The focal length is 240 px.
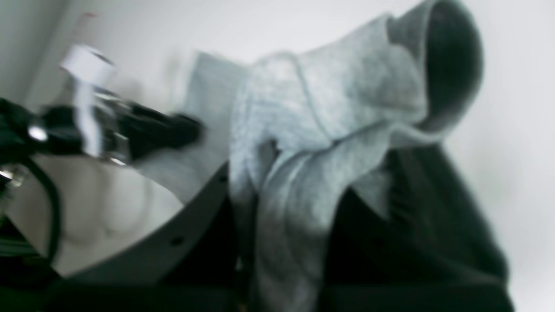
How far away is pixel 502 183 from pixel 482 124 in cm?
5.7

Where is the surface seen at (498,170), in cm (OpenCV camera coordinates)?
(19.7, 1.3, 21.1)

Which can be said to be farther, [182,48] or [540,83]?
[182,48]

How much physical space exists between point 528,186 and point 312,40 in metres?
0.263

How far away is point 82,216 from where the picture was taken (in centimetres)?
38.2

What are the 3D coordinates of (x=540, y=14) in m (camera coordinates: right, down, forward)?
(0.264, -0.143, 0.232)

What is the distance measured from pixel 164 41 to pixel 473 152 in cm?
46.5

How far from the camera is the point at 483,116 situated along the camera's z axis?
226 mm

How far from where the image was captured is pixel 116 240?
1.124 ft

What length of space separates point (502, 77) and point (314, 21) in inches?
8.42

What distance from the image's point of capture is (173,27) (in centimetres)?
41.1

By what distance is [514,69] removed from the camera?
0.747 ft

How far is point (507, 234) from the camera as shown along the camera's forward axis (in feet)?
0.641

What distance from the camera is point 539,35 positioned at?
0.228 meters

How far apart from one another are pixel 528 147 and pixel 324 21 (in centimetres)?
25.0

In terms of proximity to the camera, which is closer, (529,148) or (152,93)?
(529,148)

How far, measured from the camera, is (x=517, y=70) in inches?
8.93

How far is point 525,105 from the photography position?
217 millimetres

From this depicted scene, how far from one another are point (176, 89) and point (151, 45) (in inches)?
5.05

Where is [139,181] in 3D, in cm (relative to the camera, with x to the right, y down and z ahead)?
(-20.8, 3.7, 35.5)

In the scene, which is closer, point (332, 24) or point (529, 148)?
point (529, 148)
